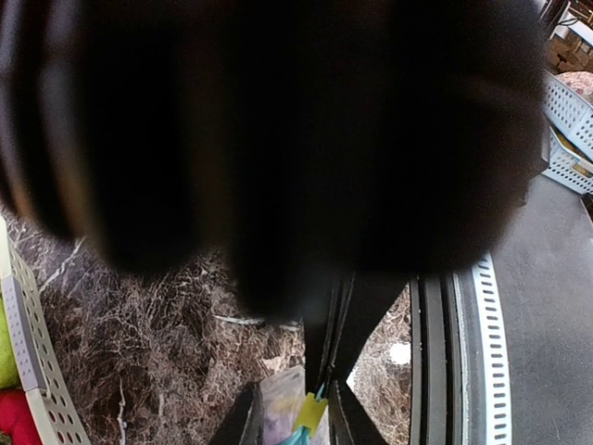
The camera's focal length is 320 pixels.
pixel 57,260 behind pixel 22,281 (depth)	5.3 cm
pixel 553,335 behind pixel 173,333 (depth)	5.1 cm
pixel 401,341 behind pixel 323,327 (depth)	17.8 cm
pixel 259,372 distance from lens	23.4 cm
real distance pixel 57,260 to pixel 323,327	28.2 cm
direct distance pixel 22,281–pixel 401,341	33.8 cm
